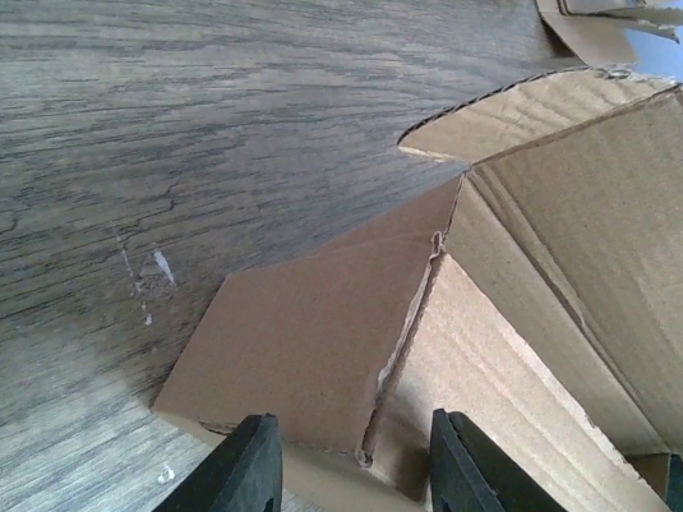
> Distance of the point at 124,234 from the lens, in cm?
15.3 cm, roughly.
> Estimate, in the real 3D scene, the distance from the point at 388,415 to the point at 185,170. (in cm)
Roughly 11.9 cm.
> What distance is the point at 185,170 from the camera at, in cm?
17.1 cm.
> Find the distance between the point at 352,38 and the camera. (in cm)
About 24.0 cm from the camera.
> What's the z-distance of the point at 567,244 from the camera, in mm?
127 mm.
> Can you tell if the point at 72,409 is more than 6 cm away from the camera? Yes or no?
Yes
